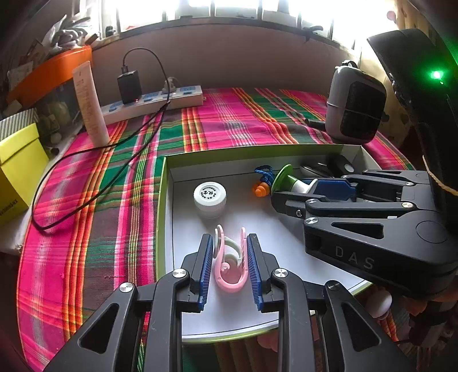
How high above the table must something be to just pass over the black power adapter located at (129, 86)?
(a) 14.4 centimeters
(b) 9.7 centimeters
b

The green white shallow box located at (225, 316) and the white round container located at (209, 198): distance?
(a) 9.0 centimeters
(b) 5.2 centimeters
a

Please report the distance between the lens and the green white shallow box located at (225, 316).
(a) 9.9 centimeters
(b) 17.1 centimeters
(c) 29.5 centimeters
a

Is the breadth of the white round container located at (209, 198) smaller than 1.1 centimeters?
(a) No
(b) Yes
a

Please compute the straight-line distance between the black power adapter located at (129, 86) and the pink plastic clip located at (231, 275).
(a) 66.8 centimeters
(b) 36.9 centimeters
b

